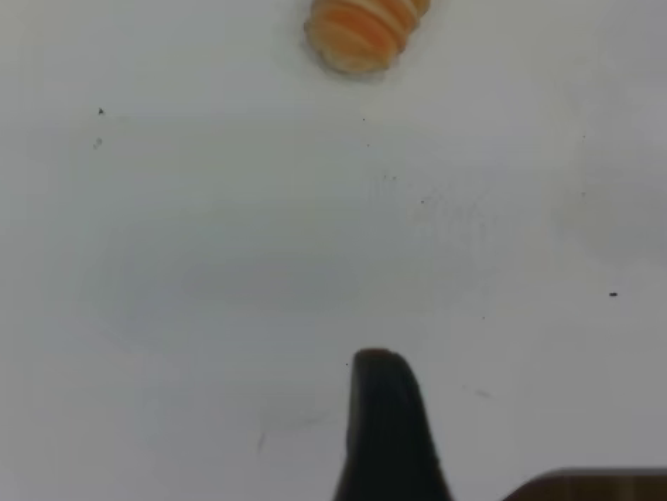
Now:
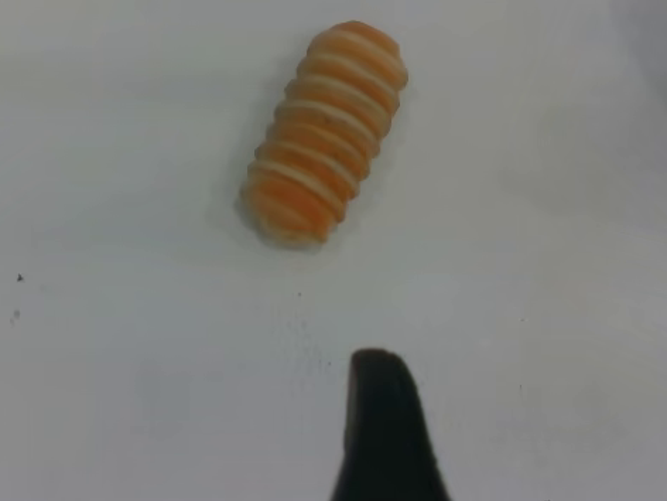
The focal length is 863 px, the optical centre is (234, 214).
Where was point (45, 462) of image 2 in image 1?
[130, 262]
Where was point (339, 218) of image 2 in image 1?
[401, 48]
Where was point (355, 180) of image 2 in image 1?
[416, 11]
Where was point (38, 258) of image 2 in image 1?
[117, 92]
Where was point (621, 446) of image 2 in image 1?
out of view
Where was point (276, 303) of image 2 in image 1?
[341, 128]
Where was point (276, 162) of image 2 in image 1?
out of view
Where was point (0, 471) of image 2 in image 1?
[89, 270]
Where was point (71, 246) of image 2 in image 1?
[147, 82]
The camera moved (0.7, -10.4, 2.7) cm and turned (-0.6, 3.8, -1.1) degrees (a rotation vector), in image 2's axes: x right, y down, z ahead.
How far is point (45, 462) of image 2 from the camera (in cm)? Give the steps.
Match in image 1: (130, 262)
Lens distortion: small
Corrected for the turn = (130, 262) rotated by (0.6, -3.8, 1.1) degrees = (71, 251)
Disparity in y = 251 - 462 = -211 px
Pixels from centre = 251 - 214 = 37 px
Depth = (focal length * move down - pixels from centre * move ahead) / disparity = (863 * (-10.4) - 37 * 2.7) / (-211) = (-8975.2 - 99.9) / (-211) = -9075.1 / (-211) = 43.0 cm
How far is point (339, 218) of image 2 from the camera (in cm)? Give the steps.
Match in image 1: (401, 48)
Lens distortion: small
Corrected for the turn = (401, 48) rotated by (0.6, -3.8, 1.1) degrees = (346, 43)
Disparity in y = 43 - 218 = -175 px
Pixels from centre = 43 - 214 = -171 px
Depth = (focal length * move down - pixels from centre * move ahead) / disparity = (863 * (-10.4) - (-171) * 2.7) / (-175) = (-8975.2 - (-461.7)) / (-175) = -8513.5 / (-175) = 48.6 cm
